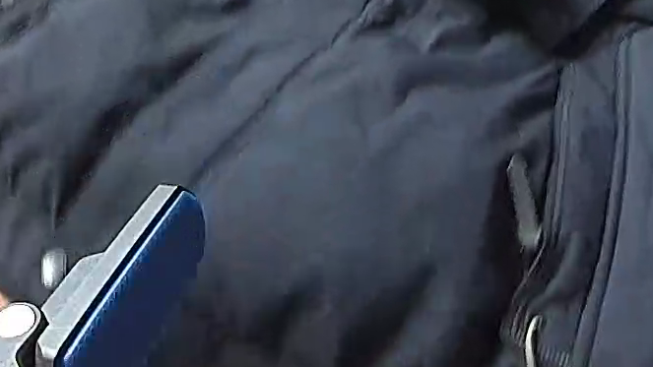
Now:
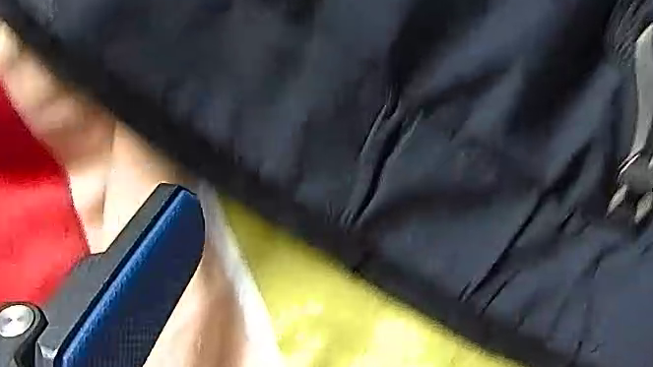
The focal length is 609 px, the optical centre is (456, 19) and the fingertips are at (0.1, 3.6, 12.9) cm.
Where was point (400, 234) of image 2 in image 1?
out of view
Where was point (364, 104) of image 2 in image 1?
out of view
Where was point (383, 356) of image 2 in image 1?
out of view
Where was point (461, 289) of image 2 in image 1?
out of view
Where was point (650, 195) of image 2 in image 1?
out of view
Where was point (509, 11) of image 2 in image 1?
[417, 333]
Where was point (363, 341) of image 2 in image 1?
out of view
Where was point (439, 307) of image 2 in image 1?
out of view
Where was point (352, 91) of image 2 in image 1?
out of view
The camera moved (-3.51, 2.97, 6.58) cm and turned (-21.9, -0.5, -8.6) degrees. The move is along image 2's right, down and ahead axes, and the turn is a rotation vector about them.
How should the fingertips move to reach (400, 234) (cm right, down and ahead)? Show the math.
Match in image 1: out of view, so can't triangulate
Estimated depth: about 13.8 cm
Right of the camera: about -1.3 cm
Down from the camera: about 5.1 cm
From the fingertips = (right, down, depth) - fingertips = (-1.3, 5.1, 13.8) - (0.1, 3.6, 12.9) = (-1.4, 1.5, 0.9) cm
Between the fingers? maybe
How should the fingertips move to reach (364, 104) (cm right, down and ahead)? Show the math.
Match in image 1: out of view, so can't triangulate
Estimated depth: about 13.8 cm
Right of the camera = (x - centre x) * depth / focal length = (364 - 456) * 13.8 / 609 = -2.1 cm
Down from the camera = (y - centre y) * depth / focal length = (104 - 19) * 13.8 / 609 = 1.9 cm
From the fingertips = (right, down, depth) - fingertips = (-2.1, 1.9, 13.8) - (0.1, 3.6, 12.9) = (-2.2, -1.7, 0.9) cm
Between the fingers? maybe
